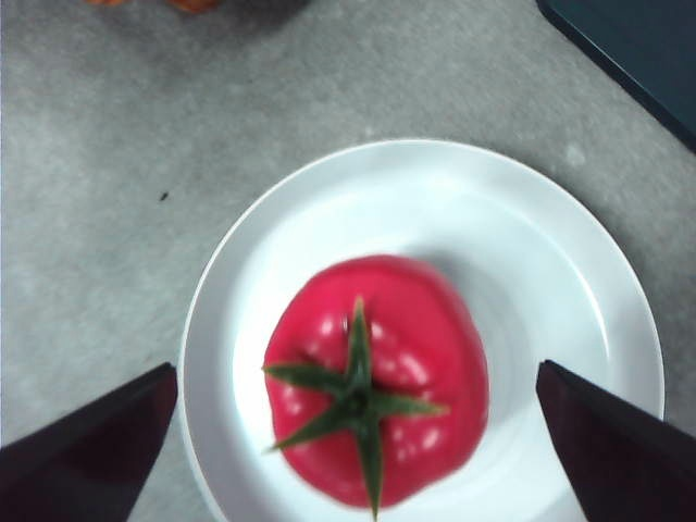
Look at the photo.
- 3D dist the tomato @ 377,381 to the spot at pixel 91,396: 6.4 in
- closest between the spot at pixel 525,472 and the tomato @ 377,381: the tomato @ 377,381
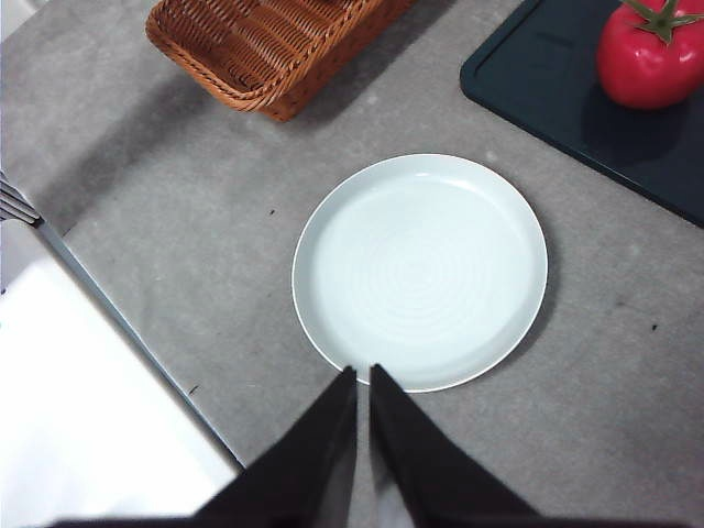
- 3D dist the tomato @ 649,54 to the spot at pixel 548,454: 10.3 in
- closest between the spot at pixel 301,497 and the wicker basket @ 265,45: the spot at pixel 301,497
